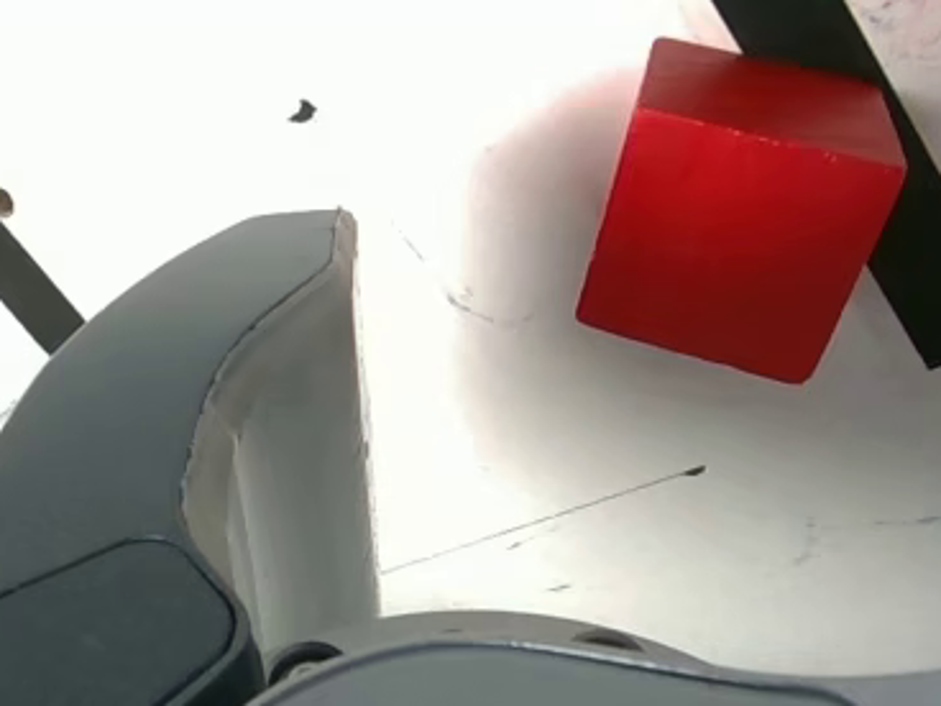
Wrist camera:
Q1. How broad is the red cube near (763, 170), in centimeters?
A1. 3.9 cm

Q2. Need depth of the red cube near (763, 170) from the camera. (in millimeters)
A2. 148 mm

